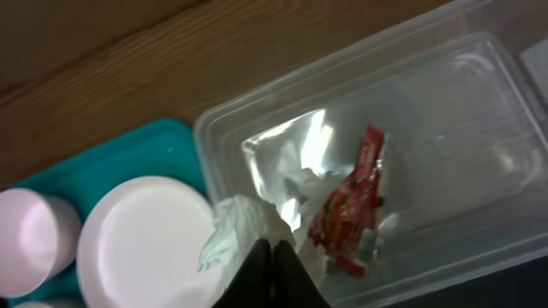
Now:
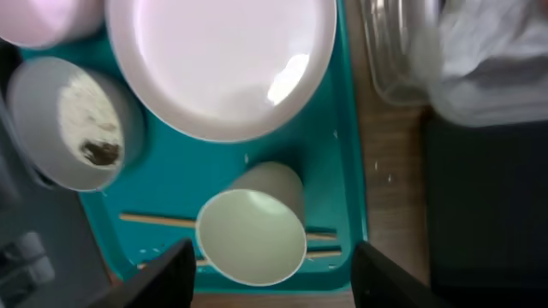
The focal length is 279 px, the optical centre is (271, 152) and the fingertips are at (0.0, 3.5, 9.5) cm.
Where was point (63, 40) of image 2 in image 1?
[44, 281]
